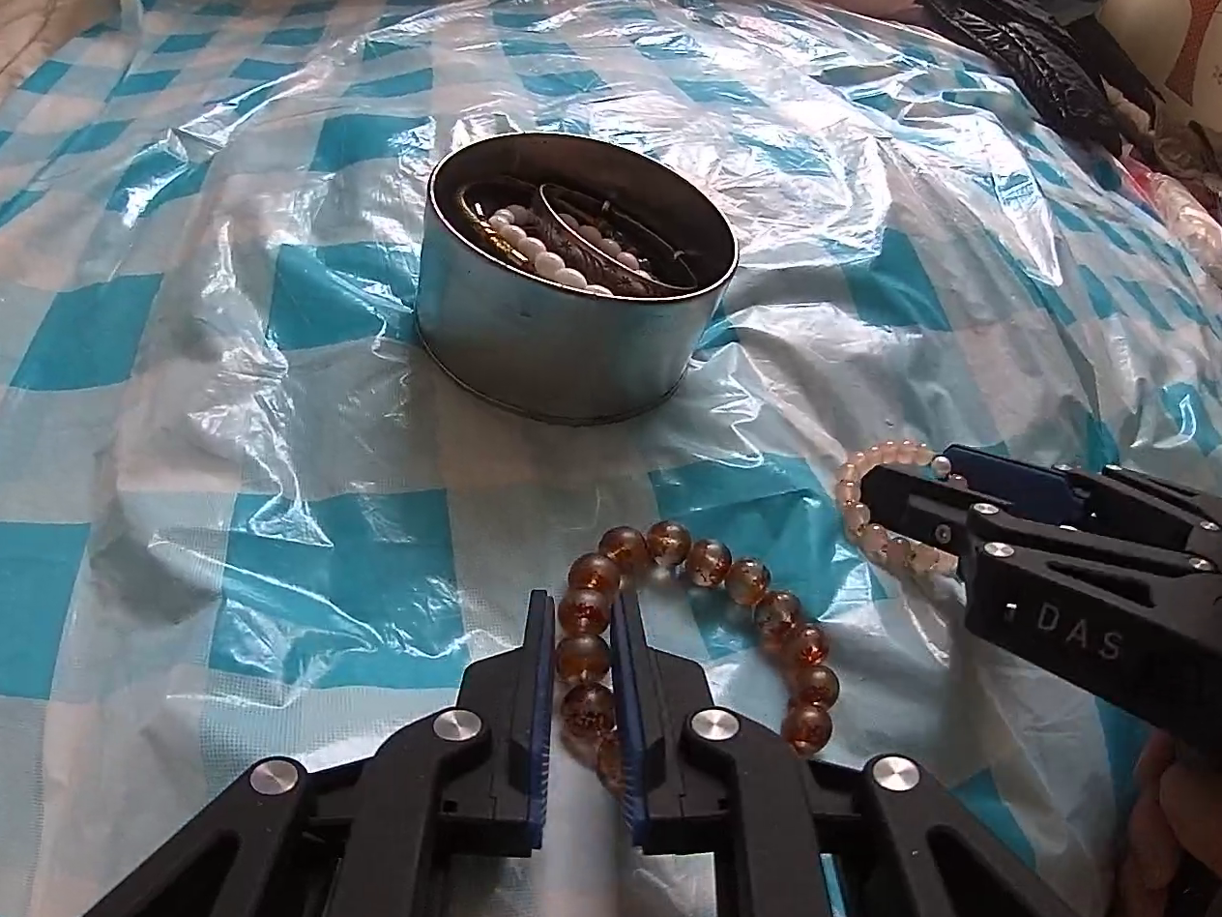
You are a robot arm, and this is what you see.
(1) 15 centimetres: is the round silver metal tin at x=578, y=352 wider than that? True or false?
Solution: False.
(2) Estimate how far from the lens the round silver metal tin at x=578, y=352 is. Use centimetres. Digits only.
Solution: 15.6
